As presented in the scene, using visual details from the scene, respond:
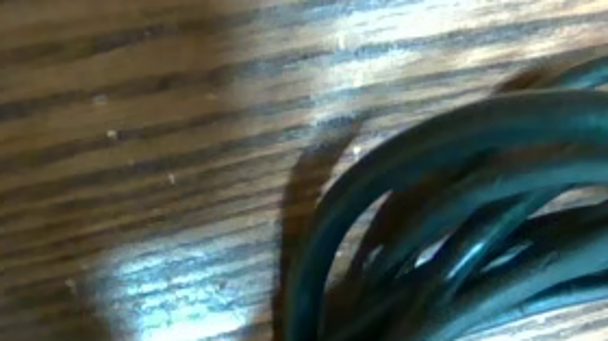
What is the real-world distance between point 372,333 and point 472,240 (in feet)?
0.062

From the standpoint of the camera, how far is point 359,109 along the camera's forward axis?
0.094 meters

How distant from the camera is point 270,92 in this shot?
9.0 cm

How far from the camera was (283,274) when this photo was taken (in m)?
0.099

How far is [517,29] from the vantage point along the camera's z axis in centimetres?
9.5

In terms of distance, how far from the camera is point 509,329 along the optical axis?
0.111 meters

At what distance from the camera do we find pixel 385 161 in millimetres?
92

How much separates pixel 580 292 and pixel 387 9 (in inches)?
2.01

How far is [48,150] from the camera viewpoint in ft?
0.283

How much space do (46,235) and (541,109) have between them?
2.52 inches

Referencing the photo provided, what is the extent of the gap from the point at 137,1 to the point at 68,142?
0.019 meters

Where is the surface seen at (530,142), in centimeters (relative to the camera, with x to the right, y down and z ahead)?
(2.8, -0.3, 8.9)

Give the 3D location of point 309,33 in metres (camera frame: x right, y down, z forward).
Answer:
(0.001, -0.016, 0.089)

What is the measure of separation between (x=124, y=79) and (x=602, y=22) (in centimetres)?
6.3

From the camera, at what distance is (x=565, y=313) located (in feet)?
0.369

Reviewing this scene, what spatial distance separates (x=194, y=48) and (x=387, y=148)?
0.027 m

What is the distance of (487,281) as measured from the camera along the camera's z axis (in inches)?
3.82

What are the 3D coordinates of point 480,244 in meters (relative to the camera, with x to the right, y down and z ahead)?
(0.024, 0.010, 0.095)
